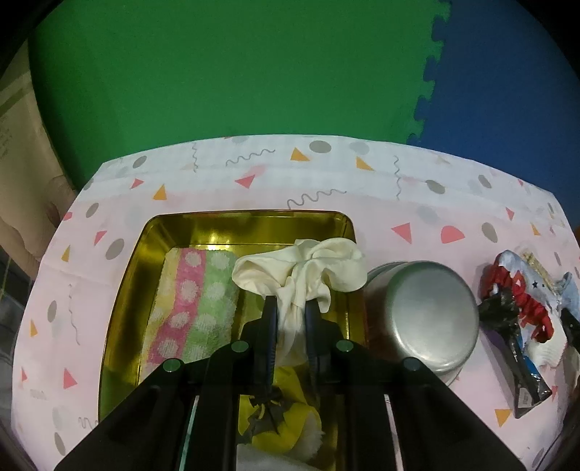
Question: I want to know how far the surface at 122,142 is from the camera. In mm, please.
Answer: 324

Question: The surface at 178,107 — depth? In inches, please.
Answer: 11.2

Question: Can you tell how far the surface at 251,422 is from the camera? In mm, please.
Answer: 100

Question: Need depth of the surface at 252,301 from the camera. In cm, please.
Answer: 17.4

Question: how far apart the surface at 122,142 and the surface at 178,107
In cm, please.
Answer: 16.3

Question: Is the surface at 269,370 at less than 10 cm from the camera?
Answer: yes

